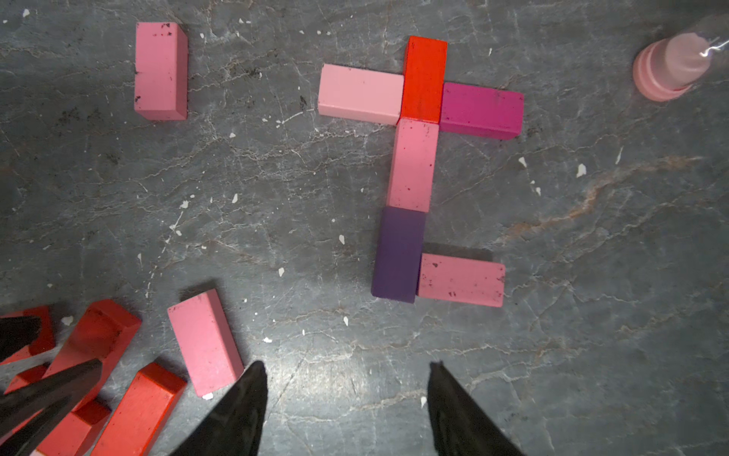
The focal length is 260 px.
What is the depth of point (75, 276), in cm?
18.7
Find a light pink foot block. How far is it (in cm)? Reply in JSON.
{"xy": [201, 328], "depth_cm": 17.3}
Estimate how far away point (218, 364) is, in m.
0.172
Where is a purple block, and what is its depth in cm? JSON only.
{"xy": [479, 111], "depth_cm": 18.5}
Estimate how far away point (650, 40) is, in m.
0.210
